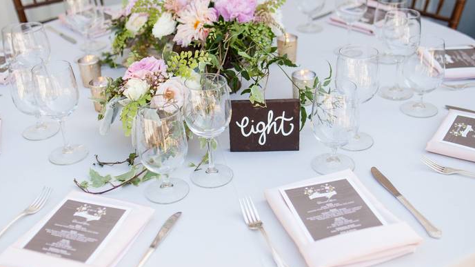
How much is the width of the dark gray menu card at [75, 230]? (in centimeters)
Something like 10 cm.
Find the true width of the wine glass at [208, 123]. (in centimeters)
I'd estimate 7 cm.
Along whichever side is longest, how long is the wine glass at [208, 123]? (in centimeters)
Around 19 cm, longest side.
